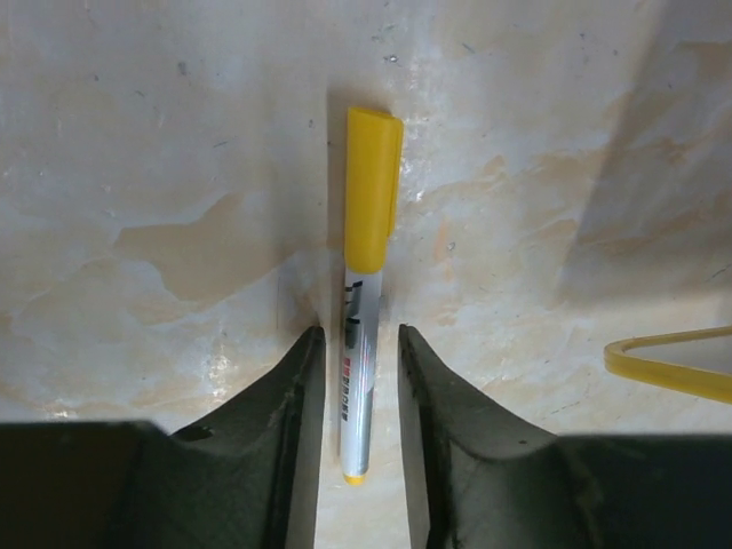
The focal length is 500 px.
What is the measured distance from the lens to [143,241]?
120mm

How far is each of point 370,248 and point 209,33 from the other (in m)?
0.060

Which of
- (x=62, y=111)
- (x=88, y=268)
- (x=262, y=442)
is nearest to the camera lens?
(x=262, y=442)

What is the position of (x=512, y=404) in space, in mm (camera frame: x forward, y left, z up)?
(204, -61, -53)

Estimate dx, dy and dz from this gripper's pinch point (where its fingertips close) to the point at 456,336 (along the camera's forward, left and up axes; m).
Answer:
(0.021, -0.033, -0.002)

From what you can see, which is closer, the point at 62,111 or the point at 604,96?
the point at 62,111

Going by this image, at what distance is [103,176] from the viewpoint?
0.355ft

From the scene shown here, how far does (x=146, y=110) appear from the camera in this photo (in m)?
0.103

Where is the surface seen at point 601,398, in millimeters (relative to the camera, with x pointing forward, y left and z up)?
(221, -105, -56)

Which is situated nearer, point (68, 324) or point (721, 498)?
point (721, 498)

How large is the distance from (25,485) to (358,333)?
113mm

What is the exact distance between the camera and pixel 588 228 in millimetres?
158

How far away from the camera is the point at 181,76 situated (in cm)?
10.1

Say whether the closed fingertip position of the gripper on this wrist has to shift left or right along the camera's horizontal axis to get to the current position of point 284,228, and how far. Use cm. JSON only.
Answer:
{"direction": "left", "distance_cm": 2.0}

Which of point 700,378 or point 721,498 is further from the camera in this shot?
point 700,378

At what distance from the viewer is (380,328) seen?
15.8cm

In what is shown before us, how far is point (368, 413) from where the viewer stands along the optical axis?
0.164 meters

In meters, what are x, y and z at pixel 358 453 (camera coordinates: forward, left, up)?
(0.173, 0.003, -0.063)

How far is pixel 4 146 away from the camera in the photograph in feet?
0.327

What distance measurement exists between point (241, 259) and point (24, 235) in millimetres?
49

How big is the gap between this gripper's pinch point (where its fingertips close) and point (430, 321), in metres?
0.026

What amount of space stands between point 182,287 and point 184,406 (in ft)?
0.150

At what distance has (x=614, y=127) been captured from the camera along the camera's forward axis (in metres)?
0.138

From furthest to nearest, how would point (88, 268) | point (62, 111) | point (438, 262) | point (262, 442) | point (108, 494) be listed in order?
point (438, 262) > point (88, 268) > point (62, 111) > point (262, 442) > point (108, 494)

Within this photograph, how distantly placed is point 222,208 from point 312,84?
37 millimetres

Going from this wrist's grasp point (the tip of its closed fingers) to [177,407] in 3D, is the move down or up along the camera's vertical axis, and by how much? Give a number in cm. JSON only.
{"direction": "down", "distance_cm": 2.2}

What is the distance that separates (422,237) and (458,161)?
0.024 metres
